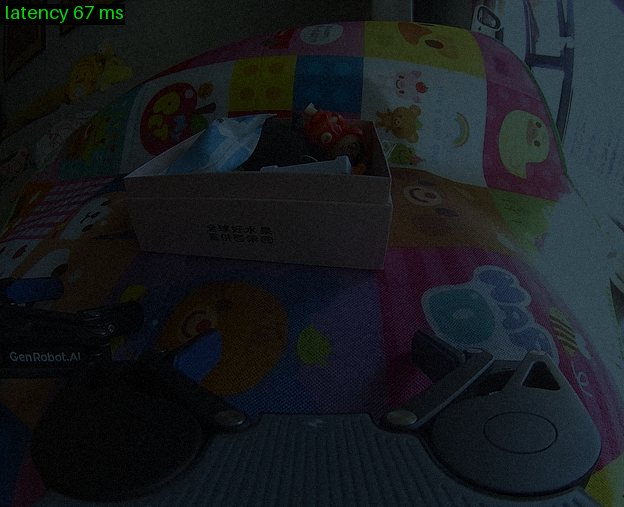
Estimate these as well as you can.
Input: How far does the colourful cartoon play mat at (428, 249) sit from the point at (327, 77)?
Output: 31 cm
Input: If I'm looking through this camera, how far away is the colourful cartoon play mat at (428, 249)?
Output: 22 cm
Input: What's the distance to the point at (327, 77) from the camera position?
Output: 36 cm
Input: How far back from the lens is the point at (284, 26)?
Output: 91 cm
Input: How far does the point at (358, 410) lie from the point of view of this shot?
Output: 12 cm
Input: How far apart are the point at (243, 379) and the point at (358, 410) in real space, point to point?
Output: 6 cm
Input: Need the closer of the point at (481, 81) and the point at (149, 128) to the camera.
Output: the point at (481, 81)
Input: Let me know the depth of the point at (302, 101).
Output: 37 cm
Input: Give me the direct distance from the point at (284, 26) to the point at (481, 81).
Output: 99 cm
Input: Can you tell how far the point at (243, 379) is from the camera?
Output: 14 cm
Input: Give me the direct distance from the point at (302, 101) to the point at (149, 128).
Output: 26 cm
